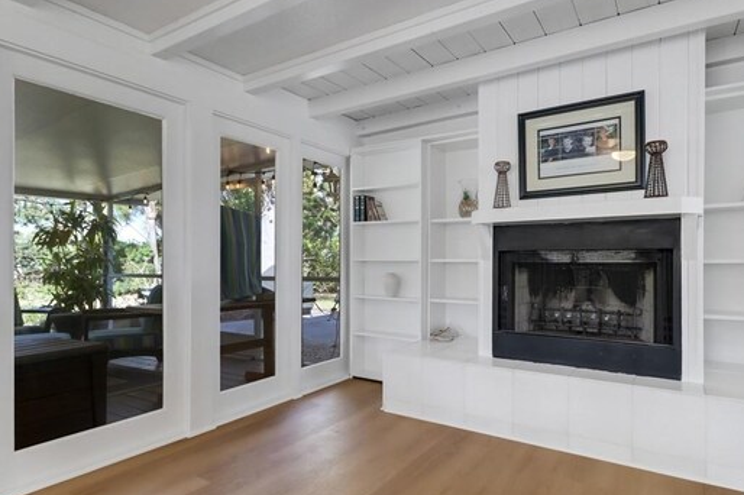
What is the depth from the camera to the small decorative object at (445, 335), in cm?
391.0
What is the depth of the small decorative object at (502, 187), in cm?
316.6
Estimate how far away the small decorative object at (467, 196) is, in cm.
387.3
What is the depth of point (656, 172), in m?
2.64
